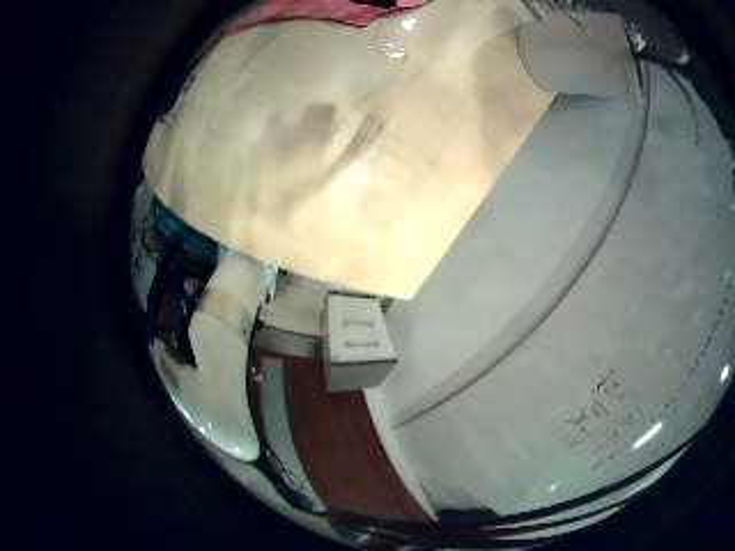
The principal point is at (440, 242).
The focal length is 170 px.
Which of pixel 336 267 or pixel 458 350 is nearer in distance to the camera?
pixel 336 267

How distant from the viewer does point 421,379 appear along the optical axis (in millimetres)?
863

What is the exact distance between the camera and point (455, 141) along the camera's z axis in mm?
249

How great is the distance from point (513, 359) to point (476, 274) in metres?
0.418

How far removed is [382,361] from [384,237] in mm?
972

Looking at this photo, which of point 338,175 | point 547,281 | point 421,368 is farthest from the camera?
point 421,368

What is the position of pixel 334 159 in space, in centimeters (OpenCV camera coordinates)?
(-13.8, -10.8, 18.7)

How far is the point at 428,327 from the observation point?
95.4 cm

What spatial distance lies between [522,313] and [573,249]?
0.319 m

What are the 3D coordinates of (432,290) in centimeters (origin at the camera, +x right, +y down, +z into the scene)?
(-4.9, 28.9, 101.7)

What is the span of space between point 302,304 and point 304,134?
149.9cm

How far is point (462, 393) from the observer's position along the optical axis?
651mm

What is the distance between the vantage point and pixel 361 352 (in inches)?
33.41

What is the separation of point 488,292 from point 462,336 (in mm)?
256

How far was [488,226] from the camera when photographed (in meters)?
0.863

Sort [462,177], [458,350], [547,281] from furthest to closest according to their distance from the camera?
[458,350] > [547,281] > [462,177]

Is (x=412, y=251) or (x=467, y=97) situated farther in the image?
(x=412, y=251)

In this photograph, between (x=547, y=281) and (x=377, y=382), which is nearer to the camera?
(x=547, y=281)

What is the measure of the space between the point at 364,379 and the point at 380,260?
1151 mm

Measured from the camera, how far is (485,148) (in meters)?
0.278

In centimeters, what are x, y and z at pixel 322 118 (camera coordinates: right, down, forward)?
(-14.4, -15.2, 15.3)

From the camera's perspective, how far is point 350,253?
26.5 centimetres

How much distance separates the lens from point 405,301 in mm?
1175
